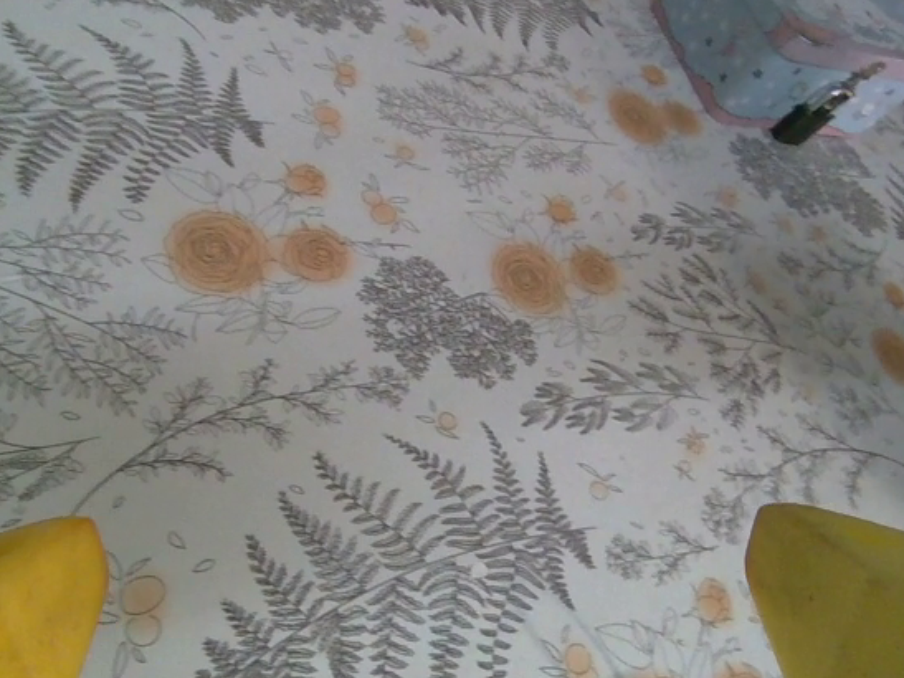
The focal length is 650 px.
How far is the tin near column 779, row 10 from my fingertips?
A. 17 inches B. 11 inches C. 42 inches D. 27 inches
A. 17 inches
